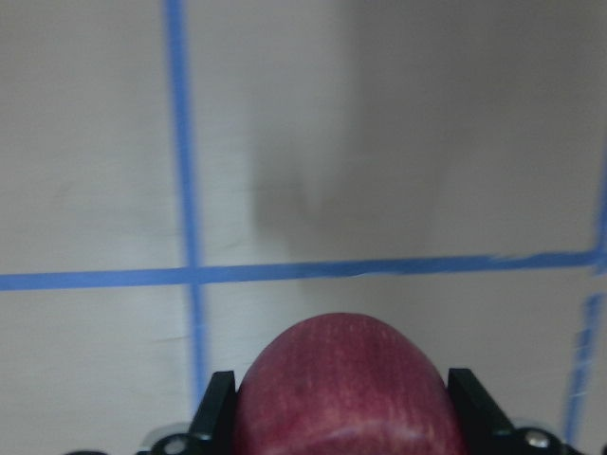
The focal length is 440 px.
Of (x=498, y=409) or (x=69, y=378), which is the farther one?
(x=69, y=378)

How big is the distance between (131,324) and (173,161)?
100mm

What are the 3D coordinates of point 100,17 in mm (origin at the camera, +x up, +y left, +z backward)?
(104, 101, -216)

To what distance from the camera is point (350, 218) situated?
9.68 inches

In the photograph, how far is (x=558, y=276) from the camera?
258mm

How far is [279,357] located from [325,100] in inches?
5.54

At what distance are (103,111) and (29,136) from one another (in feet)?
0.137

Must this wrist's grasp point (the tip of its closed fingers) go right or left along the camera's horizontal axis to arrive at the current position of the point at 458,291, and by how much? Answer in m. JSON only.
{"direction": "right", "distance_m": 0.077}

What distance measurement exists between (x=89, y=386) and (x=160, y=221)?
0.380 ft

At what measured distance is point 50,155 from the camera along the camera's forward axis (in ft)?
0.761

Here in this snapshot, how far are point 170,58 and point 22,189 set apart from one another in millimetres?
107

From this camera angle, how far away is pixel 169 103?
0.227m

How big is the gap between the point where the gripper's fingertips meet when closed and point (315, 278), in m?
0.099

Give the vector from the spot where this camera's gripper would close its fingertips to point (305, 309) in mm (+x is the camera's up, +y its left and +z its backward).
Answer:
(10, 13, -99)

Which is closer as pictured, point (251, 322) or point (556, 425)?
point (251, 322)

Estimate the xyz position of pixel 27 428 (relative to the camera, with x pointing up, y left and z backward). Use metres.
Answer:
(-0.126, 0.175, -0.275)

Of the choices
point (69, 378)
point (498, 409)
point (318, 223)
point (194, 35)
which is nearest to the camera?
point (498, 409)

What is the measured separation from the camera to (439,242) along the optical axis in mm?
251

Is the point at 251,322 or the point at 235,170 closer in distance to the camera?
the point at 235,170

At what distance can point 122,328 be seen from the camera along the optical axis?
0.259 meters

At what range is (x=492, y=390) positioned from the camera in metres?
0.277

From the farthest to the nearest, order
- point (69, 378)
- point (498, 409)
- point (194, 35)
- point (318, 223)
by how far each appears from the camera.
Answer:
point (69, 378)
point (318, 223)
point (194, 35)
point (498, 409)

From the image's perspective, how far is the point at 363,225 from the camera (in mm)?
247

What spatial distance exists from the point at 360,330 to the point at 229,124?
133mm

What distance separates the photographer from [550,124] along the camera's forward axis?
0.236 metres

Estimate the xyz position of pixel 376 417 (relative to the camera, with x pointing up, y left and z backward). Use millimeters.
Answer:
(-51, -19, -118)

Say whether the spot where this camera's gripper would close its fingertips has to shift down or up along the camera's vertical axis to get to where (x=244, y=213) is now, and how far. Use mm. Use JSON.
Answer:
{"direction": "up", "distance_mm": 66}
